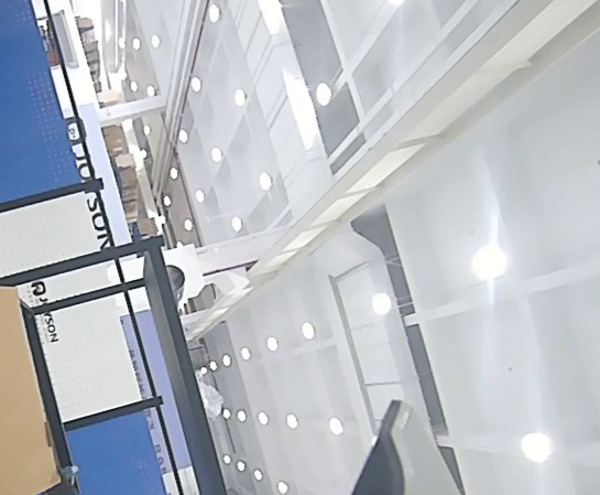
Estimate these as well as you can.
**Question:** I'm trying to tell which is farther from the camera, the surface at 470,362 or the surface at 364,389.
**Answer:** the surface at 364,389

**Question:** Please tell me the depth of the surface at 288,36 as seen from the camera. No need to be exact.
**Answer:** about 6.0 m

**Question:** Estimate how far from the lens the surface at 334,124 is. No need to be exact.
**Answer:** about 6.1 m

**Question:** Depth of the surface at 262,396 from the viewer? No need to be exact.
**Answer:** about 7.0 m

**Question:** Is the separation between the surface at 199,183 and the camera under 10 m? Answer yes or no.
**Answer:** yes

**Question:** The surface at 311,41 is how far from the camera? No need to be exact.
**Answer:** about 6.0 m

